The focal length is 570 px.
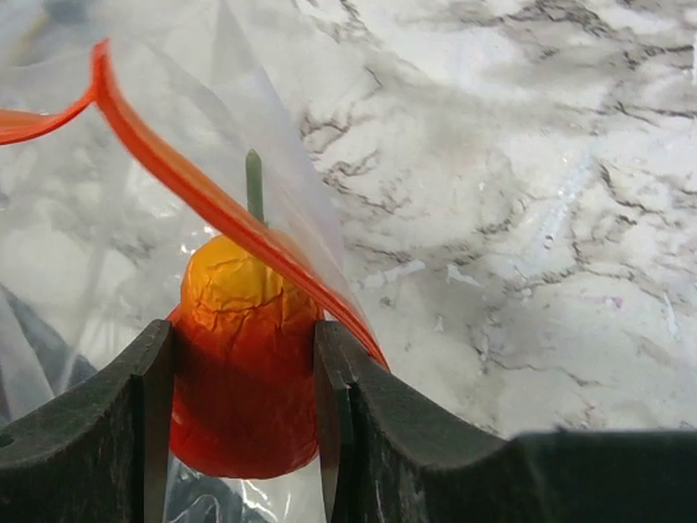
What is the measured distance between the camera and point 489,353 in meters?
0.275

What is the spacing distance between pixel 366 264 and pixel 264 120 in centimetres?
11.3

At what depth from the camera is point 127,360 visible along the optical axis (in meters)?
0.107

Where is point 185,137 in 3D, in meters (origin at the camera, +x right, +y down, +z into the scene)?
(-0.113, -0.085, 0.380)

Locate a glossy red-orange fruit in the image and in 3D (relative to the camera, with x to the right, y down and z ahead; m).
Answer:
(239, 337), at (-0.026, 0.018, 0.131)

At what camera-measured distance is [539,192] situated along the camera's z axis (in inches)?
10.68

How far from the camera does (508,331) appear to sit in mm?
273

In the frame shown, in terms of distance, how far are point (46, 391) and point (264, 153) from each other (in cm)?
24.8

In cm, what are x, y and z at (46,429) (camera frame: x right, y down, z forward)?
(-4.2, 2.3, 7.3)

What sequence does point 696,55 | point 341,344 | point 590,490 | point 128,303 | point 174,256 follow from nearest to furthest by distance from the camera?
point 590,490 < point 341,344 < point 696,55 < point 174,256 < point 128,303

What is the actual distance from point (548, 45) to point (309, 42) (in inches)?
5.13

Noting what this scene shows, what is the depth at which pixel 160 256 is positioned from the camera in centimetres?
38.9

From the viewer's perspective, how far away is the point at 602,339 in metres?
0.256

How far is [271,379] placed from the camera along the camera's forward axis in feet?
0.448

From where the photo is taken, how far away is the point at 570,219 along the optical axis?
0.265 metres

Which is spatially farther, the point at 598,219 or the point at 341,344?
the point at 598,219

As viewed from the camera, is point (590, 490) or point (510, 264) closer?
point (590, 490)

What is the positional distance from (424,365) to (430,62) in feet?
0.505
